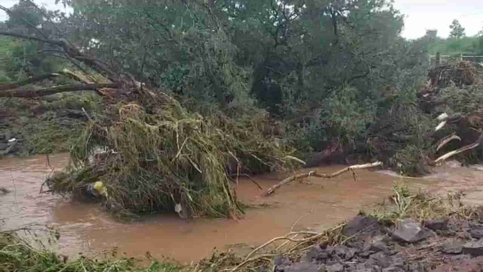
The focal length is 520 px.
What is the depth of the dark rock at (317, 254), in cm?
587.9
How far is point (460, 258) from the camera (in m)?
5.445
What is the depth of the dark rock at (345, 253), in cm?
587.9
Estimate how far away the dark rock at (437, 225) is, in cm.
655.5
